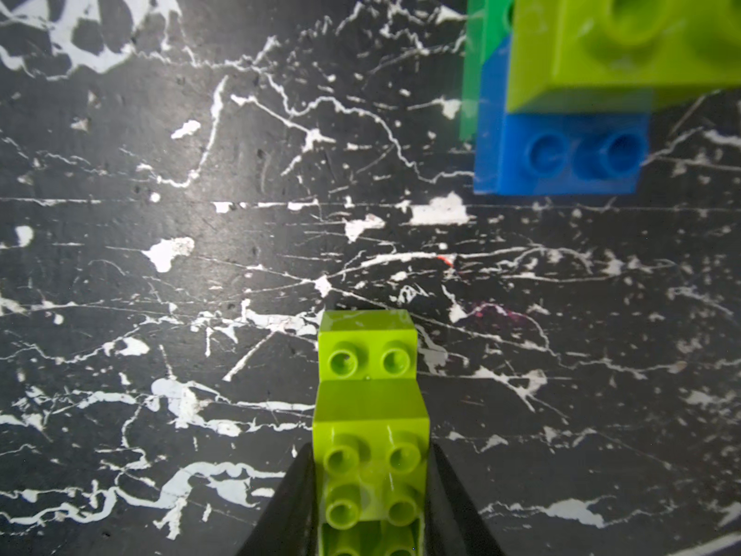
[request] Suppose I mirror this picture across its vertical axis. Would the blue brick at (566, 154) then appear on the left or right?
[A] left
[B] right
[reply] [A] left
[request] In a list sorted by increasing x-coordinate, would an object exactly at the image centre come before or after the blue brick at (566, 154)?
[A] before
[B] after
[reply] [A] before
